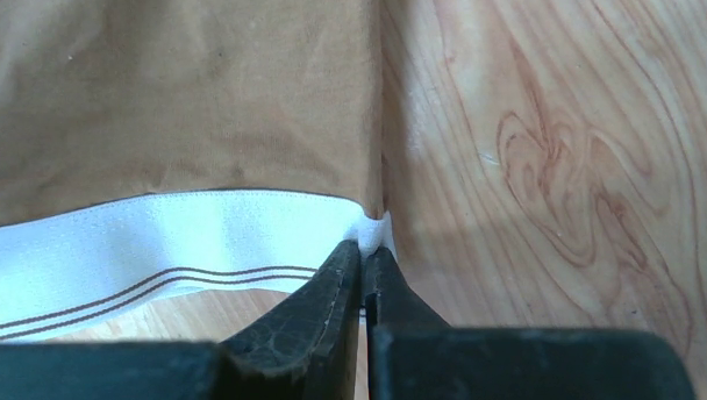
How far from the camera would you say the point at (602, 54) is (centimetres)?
10.8
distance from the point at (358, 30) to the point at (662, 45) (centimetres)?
6.9
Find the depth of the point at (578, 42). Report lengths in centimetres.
10.9
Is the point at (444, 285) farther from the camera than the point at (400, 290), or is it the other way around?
point at (444, 285)
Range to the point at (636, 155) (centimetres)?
11.4
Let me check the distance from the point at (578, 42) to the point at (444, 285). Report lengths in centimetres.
7.7
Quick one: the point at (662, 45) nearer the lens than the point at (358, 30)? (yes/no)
yes
